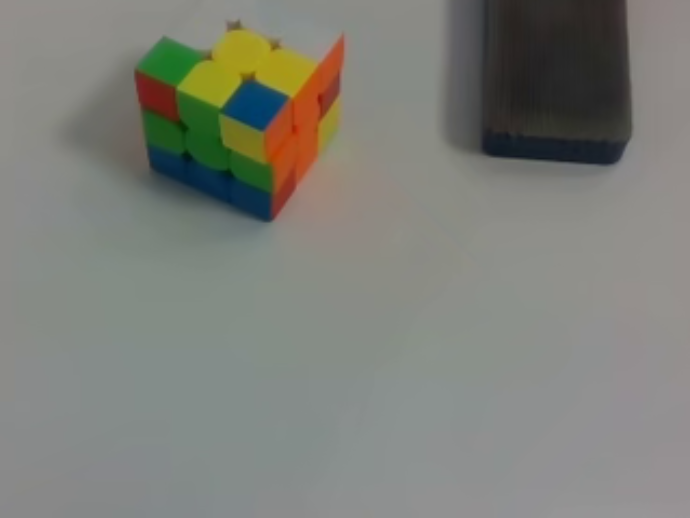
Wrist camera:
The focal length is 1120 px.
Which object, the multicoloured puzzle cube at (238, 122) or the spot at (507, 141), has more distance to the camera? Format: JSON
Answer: {"answer": "spot at (507, 141)"}
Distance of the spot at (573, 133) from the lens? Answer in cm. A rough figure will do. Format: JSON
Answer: {"answer_cm": 30}
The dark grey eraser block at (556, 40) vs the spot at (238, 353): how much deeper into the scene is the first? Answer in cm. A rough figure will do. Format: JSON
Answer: {"answer_cm": 5}
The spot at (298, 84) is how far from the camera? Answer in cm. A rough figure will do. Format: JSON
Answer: {"answer_cm": 27}
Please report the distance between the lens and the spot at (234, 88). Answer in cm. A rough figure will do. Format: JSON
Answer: {"answer_cm": 27}
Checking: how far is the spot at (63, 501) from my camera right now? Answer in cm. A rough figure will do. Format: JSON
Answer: {"answer_cm": 25}
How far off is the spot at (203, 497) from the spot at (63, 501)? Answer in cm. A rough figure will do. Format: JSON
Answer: {"answer_cm": 3}
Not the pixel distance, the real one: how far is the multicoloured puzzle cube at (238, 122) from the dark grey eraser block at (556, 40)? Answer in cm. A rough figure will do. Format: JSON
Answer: {"answer_cm": 11}
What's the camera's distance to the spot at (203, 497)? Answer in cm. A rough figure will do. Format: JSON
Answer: {"answer_cm": 25}
